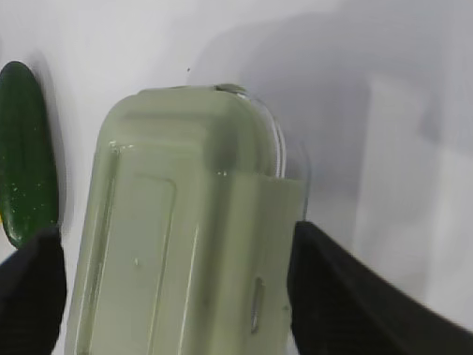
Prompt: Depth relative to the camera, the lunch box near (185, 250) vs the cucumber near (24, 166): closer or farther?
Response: closer

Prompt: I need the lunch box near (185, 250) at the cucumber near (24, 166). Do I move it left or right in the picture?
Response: left

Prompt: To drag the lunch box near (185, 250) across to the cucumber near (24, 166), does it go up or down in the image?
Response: up

